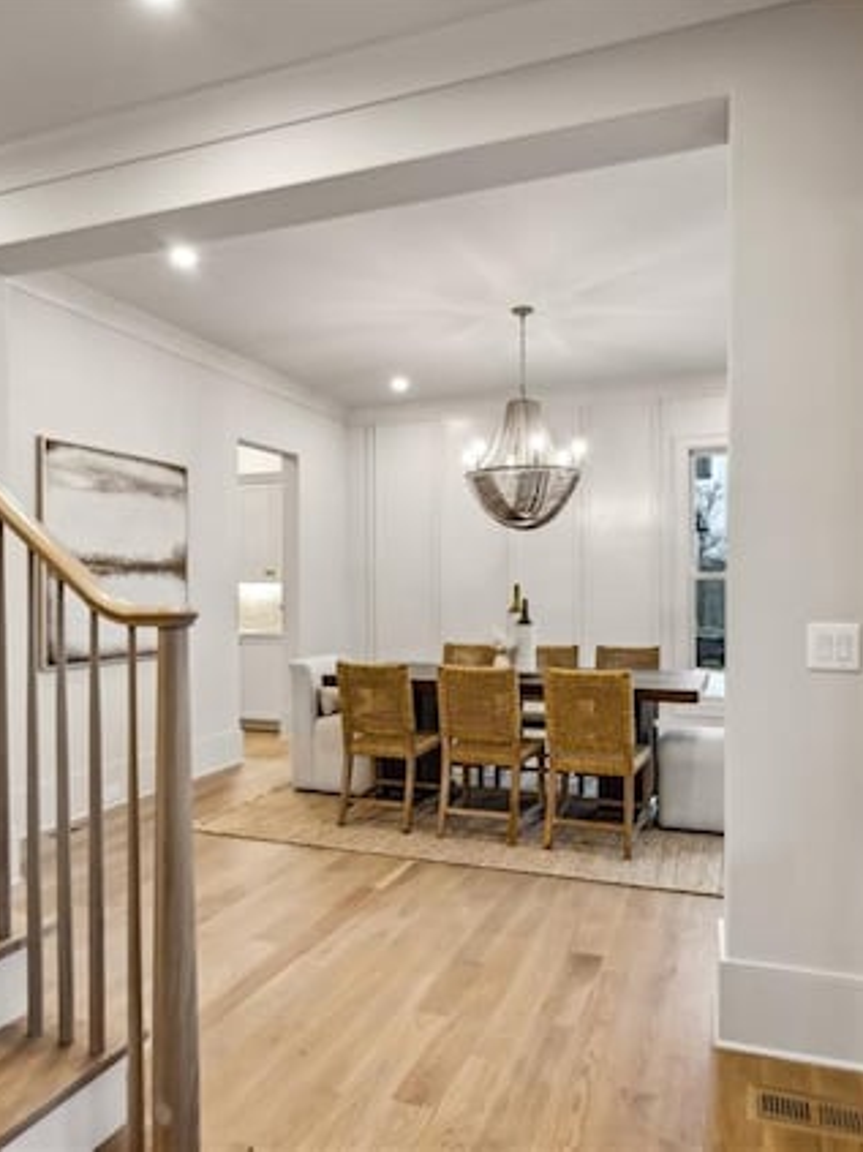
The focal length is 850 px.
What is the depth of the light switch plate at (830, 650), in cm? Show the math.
Opposite edges: (806, 647), (861, 647)
Physical size: about 14.4 cm
Size in pixels = 861 - 806 = 55 px
Distance = focal length * physical size / size in pixels = 850 * 14.4 / 55 = 222.5 cm
